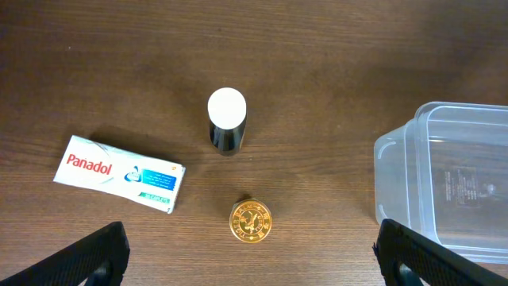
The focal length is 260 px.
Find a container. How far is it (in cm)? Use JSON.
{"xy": [441, 155], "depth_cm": 32.4}
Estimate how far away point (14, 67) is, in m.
0.307
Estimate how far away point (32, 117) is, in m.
0.297
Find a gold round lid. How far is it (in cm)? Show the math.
Location: (251, 215)
Endpoints: (250, 199), (250, 242)
Apparent size = 242 - 199 = 43 px
Physical size ~ 3.9 cm
Distance = focal length * physical size / apparent size = 260 * 3.9 / 43 = 23.6 cm
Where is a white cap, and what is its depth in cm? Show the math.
Location: (226, 102)
Endpoints: (227, 87), (227, 129)
Apparent size = 129 - 87 = 42 px
Physical size ~ 3.2 cm
Distance = focal length * physical size / apparent size = 260 * 3.2 / 42 = 19.8 cm
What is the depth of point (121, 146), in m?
0.298
